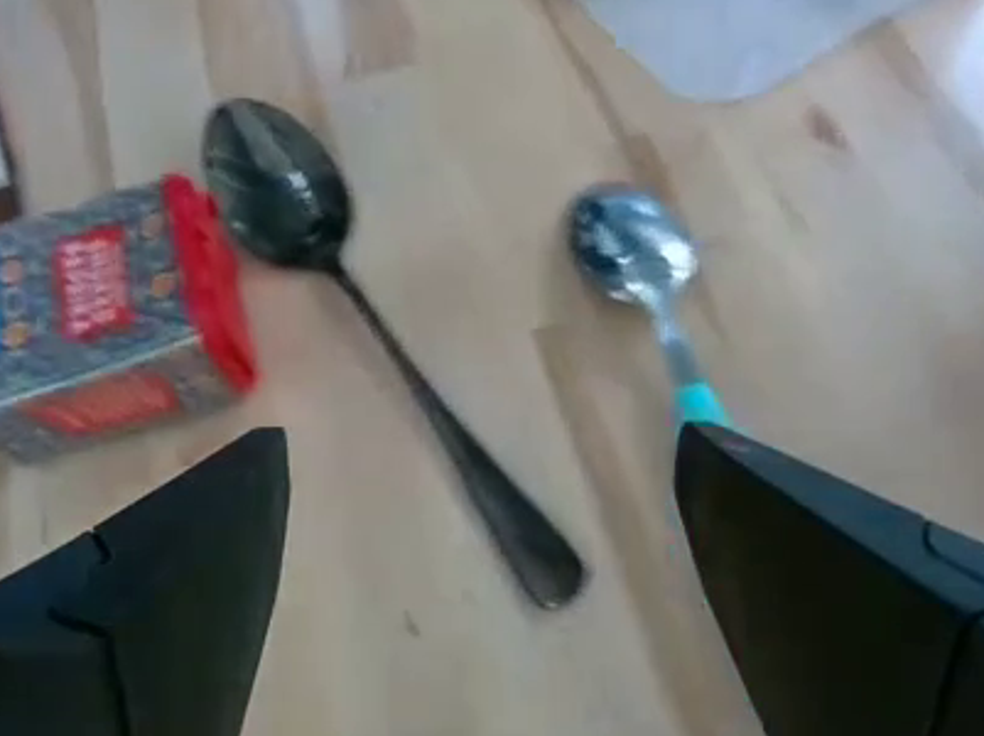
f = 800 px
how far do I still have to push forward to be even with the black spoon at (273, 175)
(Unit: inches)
Approximately 7.0 inches.
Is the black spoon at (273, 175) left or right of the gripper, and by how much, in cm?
6.3 centimeters left.
